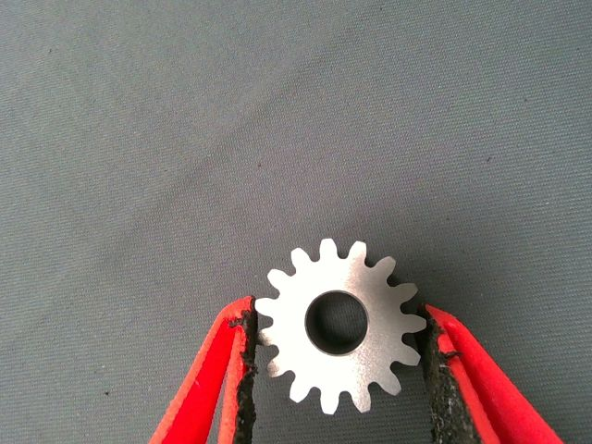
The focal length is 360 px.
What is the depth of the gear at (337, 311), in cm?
8.7
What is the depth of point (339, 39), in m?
0.126
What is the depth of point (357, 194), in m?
0.114
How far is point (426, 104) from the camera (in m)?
0.116
